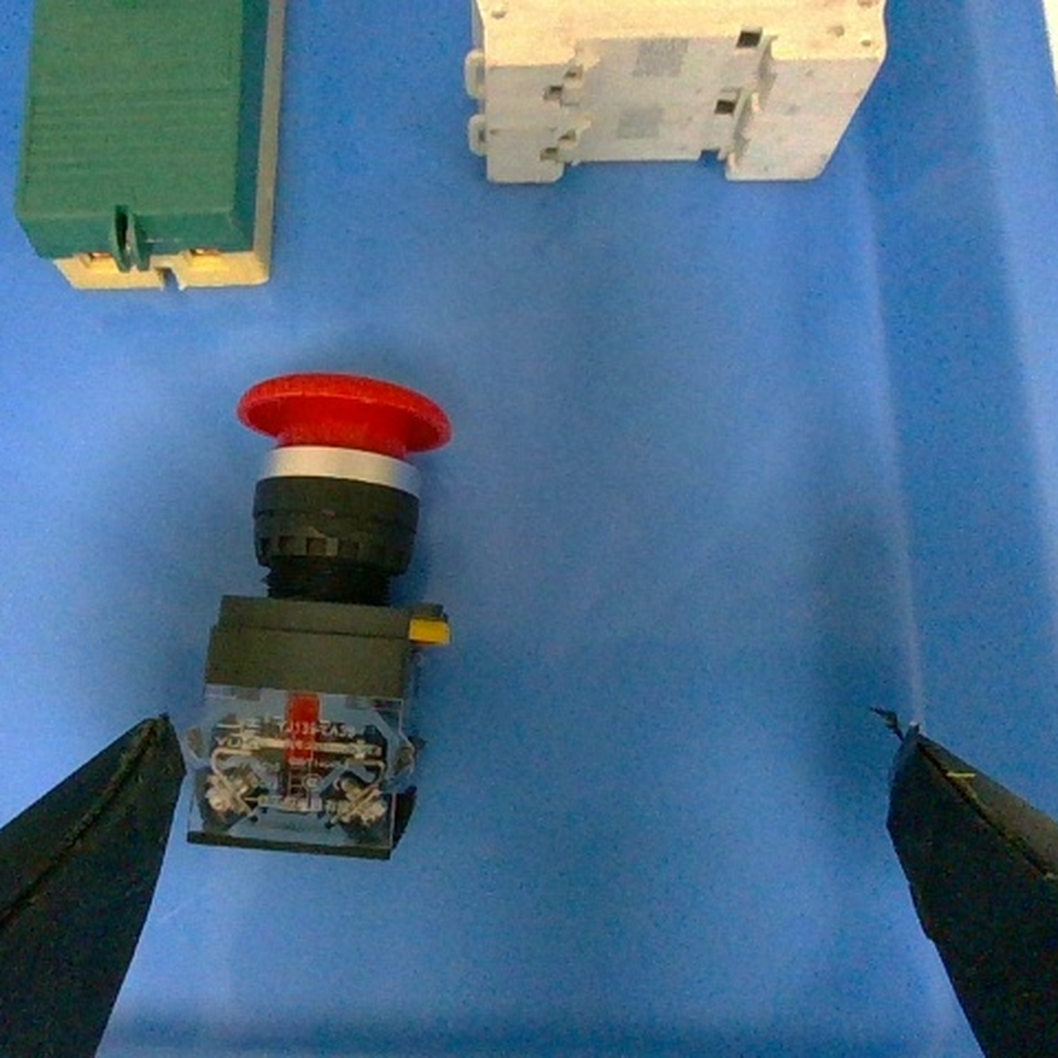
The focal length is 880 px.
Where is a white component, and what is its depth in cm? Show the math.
Location: (675, 91)
Opposite edges: (468, 92), (865, 92)
Size in pixels = 865 − 468 = 397 px
Real size ≈ 7.6 cm
Depth = focal length × real size ÷ size in pixels = 880 × 7.6 ÷ 397 = 16.8 cm
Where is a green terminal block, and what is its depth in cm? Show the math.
Location: (150, 133)
Opposite edges: (20, 144), (276, 144)
Size in pixels = 276 − 20 = 256 px
Real size ≈ 5.0 cm
Depth = focal length × real size ÷ size in pixels = 880 × 5.0 ÷ 256 = 17.2 cm
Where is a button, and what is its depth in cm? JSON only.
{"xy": [316, 629], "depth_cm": 14.1}
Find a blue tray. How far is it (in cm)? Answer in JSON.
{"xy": [730, 554], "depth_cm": 17.4}
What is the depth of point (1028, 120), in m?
0.16
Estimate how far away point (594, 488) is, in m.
0.18
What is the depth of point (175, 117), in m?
0.17
